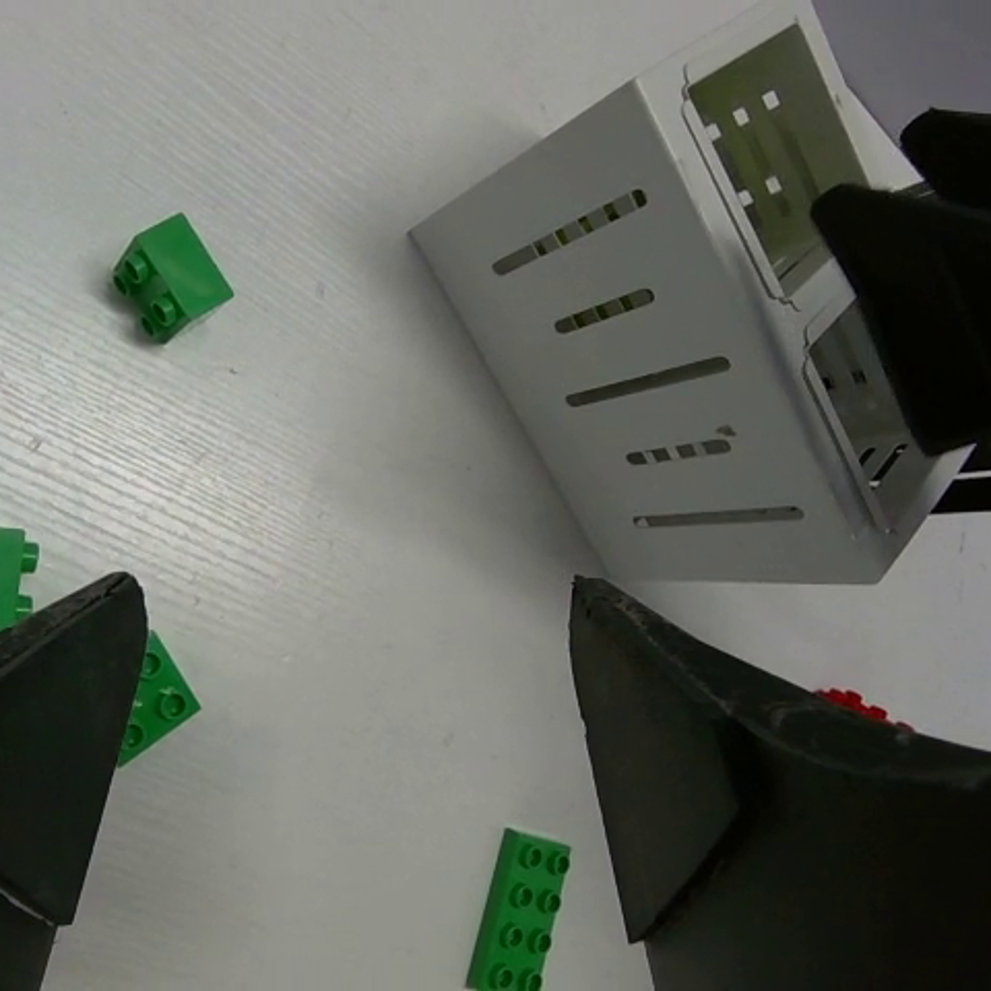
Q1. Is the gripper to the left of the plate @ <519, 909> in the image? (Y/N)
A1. Y.

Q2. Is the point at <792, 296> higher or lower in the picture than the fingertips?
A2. Higher.

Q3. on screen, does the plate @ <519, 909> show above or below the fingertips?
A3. Below.

